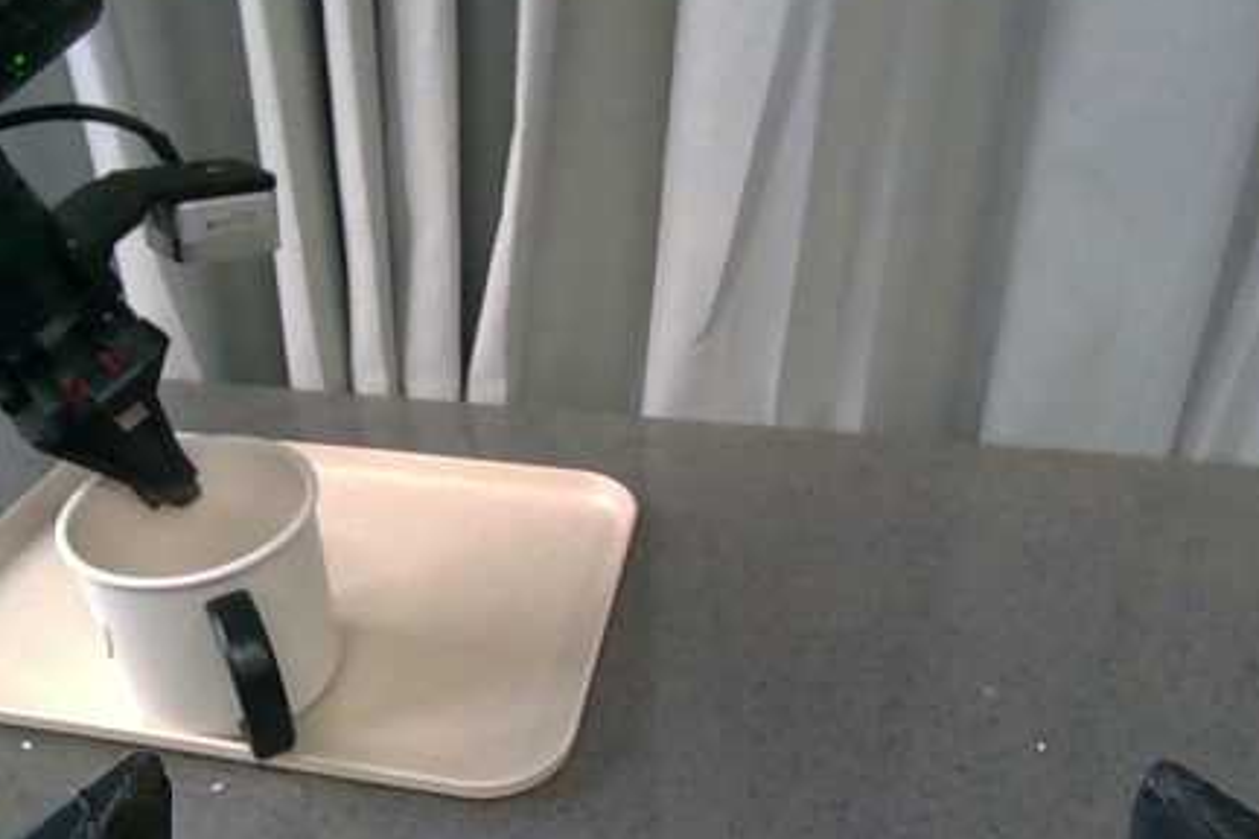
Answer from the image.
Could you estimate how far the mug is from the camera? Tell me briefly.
About 15.9 inches from the camera.
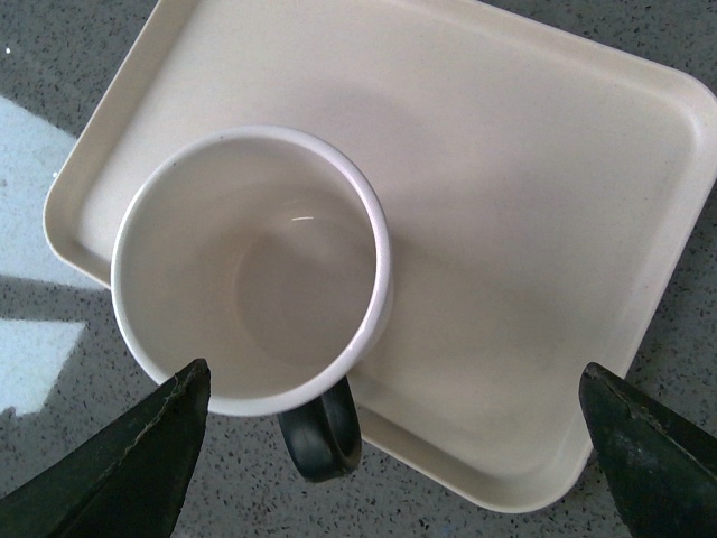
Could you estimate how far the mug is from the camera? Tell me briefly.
About 9.1 inches from the camera.
